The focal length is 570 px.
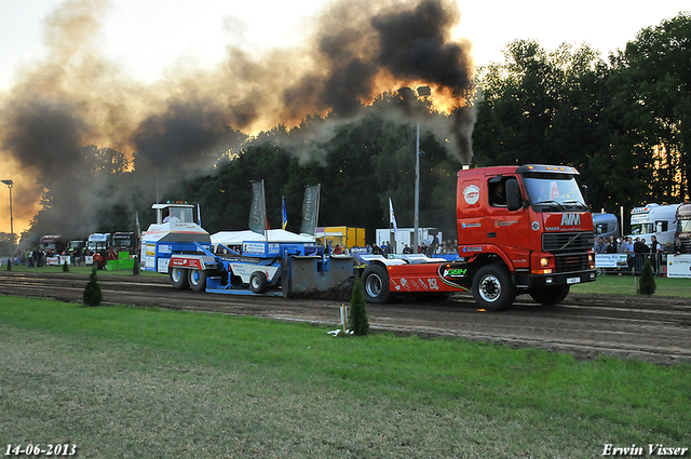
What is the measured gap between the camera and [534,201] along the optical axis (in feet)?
41.2

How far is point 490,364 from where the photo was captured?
743 cm

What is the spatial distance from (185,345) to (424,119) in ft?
63.6

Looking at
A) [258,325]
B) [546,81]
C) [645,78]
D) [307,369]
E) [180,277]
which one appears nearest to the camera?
[307,369]

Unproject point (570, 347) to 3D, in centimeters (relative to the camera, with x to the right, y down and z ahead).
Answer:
(341, 178, 864)

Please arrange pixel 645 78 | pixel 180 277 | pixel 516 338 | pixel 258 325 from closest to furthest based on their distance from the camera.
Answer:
1. pixel 516 338
2. pixel 258 325
3. pixel 180 277
4. pixel 645 78

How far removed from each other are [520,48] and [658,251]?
31860mm

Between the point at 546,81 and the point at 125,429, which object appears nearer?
the point at 125,429

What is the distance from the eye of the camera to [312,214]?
2812 centimetres

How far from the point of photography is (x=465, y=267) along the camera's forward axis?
14.0m

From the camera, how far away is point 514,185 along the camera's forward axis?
12.4m

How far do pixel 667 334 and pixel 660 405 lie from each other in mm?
4801

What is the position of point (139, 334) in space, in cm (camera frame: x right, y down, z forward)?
(-374, 190, 1038)

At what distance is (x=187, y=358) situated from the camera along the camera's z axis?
8.27 metres

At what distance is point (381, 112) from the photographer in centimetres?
2728

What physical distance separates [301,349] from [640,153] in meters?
42.6

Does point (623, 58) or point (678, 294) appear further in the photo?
point (623, 58)

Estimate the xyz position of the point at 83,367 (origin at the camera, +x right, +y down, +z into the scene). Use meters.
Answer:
(-3.53, 1.86, 7.70)

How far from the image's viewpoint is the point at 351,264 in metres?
19.2

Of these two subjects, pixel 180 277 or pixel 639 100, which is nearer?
pixel 180 277

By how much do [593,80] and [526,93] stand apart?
18.5 feet

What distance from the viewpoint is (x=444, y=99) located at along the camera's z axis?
79.0 ft

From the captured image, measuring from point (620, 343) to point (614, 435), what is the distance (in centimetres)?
456
